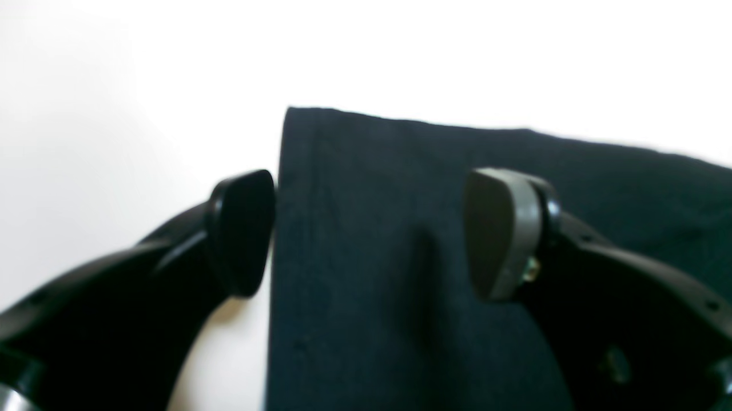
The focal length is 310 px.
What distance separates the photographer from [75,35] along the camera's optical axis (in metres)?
0.145

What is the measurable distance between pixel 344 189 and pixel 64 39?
5.91 inches

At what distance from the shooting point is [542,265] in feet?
0.252

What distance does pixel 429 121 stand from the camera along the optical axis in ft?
0.568

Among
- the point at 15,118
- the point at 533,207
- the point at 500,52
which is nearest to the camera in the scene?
the point at 533,207

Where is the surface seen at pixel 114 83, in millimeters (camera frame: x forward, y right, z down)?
(145, -122, -60)

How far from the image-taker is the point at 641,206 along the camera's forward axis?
0.527 feet

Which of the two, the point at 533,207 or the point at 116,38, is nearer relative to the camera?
the point at 533,207

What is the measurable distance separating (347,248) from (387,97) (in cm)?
8.5

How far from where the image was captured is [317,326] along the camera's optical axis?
14.0 centimetres

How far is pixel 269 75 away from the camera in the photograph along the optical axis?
16.0 centimetres

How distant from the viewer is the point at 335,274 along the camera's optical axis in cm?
14.7

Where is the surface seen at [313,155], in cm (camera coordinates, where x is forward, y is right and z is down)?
(15.9, -3.0, -2.7)

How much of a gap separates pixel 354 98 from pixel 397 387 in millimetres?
145

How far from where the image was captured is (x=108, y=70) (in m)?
0.145

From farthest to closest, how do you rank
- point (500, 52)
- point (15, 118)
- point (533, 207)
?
point (500, 52), point (15, 118), point (533, 207)

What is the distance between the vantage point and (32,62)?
5.51 inches

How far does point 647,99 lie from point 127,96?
0.303 metres

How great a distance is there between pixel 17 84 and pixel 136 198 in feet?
0.248

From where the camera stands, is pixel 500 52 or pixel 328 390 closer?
pixel 328 390

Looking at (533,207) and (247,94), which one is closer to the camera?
(533,207)

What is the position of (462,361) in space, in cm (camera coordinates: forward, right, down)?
(14.0, 4.1, 6.9)

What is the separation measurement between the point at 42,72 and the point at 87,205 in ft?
0.220
